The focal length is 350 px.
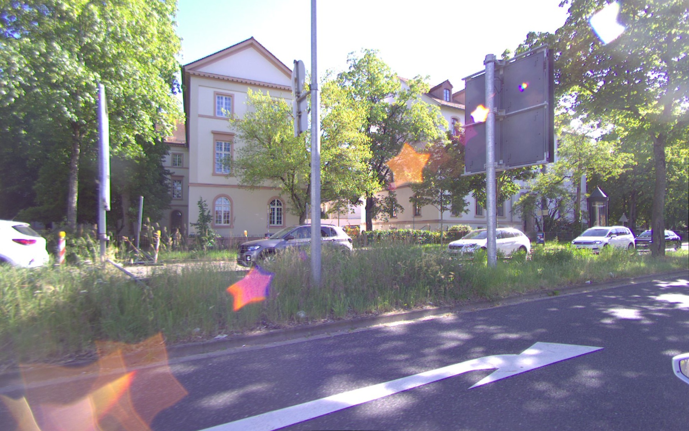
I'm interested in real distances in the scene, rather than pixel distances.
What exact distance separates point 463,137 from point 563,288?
4664 mm

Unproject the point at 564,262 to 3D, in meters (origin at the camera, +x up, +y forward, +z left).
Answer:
(-1.06, 8.83, -5.43)

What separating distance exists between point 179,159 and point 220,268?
159 feet

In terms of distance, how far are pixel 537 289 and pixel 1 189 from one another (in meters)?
39.4

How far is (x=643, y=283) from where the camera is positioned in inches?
338

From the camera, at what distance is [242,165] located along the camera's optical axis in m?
23.8

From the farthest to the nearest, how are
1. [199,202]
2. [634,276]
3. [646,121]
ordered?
[199,202], [646,121], [634,276]

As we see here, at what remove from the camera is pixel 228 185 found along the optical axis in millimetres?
26781

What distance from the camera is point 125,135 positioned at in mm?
20973

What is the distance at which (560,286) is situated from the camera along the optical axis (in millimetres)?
7870

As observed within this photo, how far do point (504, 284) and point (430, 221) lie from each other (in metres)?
30.2

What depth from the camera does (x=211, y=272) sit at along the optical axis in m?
4.96

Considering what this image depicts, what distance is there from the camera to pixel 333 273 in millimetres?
5763

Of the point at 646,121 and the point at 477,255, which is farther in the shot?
the point at 646,121

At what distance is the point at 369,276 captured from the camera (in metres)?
6.15

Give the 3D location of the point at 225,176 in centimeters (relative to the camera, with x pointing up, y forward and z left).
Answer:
(299, 2676, 923)

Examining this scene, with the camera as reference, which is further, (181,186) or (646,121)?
(181,186)

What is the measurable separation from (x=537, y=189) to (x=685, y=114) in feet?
91.1

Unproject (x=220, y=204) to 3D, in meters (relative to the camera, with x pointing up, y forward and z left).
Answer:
(1.00, 26.75, 9.62)

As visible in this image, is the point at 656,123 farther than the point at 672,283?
Yes

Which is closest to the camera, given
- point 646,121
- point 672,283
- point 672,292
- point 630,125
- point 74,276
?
point 74,276

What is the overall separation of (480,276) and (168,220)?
4837cm

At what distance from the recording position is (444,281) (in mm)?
6561
